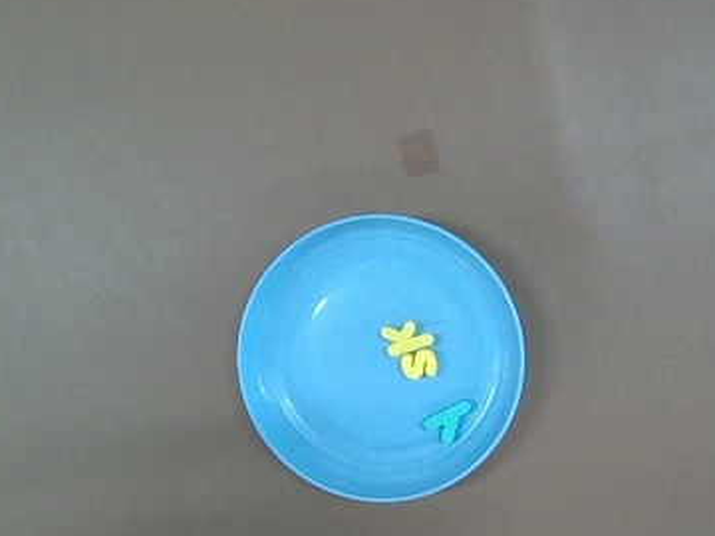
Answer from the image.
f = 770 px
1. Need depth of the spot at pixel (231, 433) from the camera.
Its depth is about 57.5 centimeters.
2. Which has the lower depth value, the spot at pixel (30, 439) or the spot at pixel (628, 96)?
The spot at pixel (628, 96) is closer.
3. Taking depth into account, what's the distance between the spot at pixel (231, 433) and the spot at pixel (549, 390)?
Roughly 23.3 centimeters in a straight line.
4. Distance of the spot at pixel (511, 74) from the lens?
Estimated at 53.2 centimeters.
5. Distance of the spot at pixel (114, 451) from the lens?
Approximately 59.4 centimeters.
